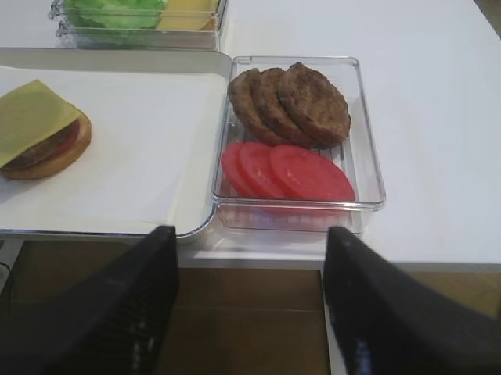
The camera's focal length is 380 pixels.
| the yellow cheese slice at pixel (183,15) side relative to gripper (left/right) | left |
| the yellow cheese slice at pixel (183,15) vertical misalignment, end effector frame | 7.8 centimeters up |
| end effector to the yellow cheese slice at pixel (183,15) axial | 41.3 centimeters |
